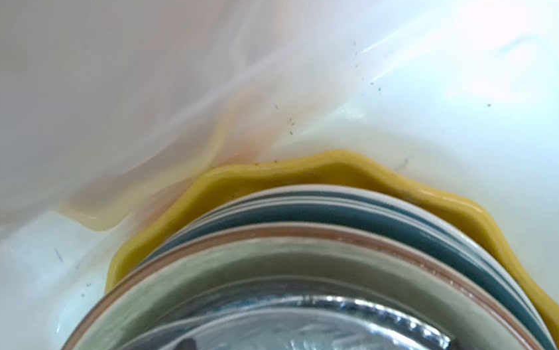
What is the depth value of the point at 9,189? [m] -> About 0.228 meters
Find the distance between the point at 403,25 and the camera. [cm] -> About 16.7 centimeters
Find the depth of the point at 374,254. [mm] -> About 123 millimeters
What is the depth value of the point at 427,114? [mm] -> About 173 millimeters
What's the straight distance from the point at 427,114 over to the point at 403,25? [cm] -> About 3.5 centimeters
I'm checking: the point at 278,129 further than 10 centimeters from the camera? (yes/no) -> Yes
